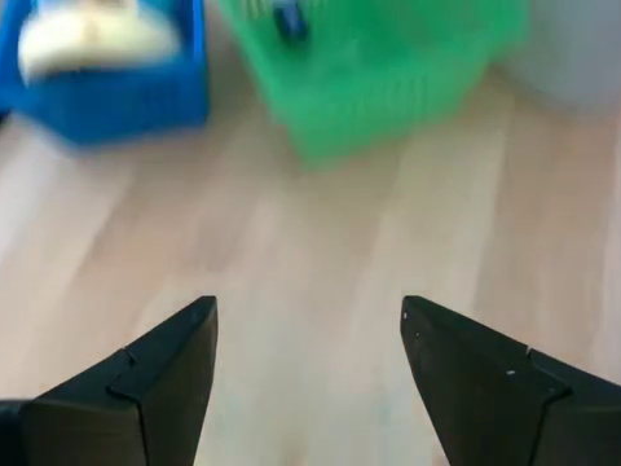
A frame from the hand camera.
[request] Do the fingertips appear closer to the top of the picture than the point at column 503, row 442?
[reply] yes
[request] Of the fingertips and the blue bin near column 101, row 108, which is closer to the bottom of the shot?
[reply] the fingertips
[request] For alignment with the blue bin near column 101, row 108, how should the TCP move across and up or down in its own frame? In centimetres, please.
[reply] 9.8 cm left and 4.4 cm up
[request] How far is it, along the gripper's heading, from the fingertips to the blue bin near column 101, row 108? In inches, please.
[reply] 5.1 in
